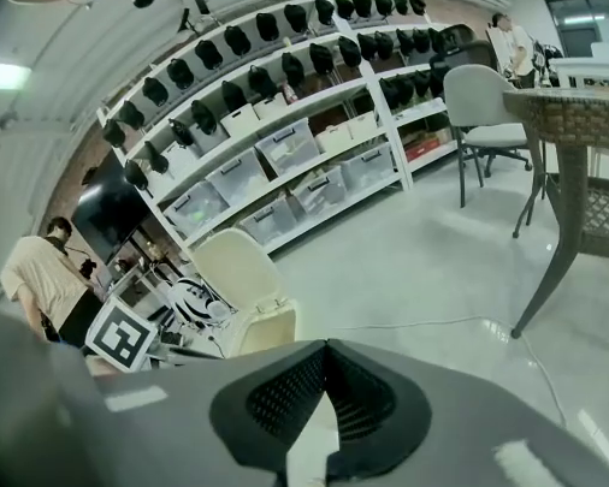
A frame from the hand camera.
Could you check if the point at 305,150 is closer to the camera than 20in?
no
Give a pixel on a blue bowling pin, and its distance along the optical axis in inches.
can't see any blue bowling pin
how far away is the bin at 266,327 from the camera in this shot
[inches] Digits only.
18.6
